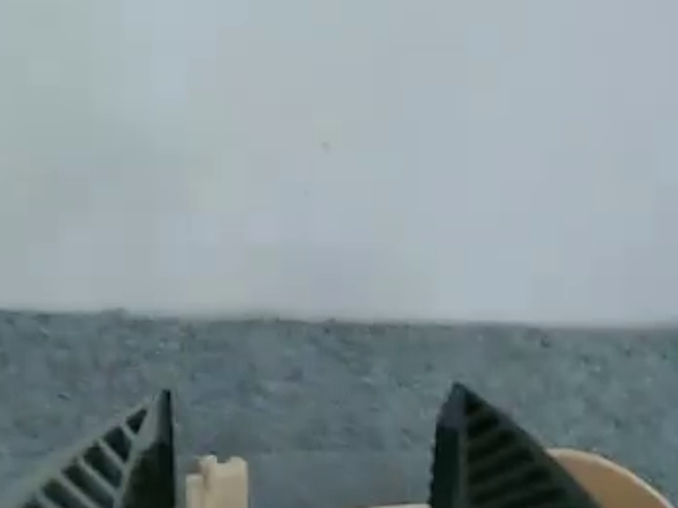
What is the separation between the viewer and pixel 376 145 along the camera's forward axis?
462mm

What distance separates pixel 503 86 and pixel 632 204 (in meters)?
0.165

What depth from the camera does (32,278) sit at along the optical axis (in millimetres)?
442

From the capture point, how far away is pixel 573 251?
601 millimetres

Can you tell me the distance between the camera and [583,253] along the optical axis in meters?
0.606

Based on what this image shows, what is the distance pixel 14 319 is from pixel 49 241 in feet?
0.178

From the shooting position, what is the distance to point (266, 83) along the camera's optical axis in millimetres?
405

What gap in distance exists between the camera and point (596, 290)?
0.647m

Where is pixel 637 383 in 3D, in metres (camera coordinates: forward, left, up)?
(0.661, -0.213, -0.094)

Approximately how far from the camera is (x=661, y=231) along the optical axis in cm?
61.7

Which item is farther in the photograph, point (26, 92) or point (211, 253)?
point (211, 253)

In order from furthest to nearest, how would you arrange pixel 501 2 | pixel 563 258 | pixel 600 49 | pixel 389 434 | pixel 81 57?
pixel 563 258
pixel 389 434
pixel 600 49
pixel 501 2
pixel 81 57

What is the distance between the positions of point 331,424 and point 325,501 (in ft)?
0.167

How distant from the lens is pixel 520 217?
1.823 ft

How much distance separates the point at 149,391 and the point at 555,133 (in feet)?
0.865

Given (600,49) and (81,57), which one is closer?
(81,57)

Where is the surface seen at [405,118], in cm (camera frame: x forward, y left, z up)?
(45.5, -3.3, 6.9)

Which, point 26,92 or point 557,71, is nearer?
point 26,92

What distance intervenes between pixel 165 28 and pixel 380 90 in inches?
4.55

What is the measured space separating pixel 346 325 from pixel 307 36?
0.225 m

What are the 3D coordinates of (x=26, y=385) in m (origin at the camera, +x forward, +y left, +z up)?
(0.426, 0.156, -0.066)

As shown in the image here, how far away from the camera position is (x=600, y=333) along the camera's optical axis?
27.08 inches

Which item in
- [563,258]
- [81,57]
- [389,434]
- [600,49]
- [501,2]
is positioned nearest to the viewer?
[81,57]
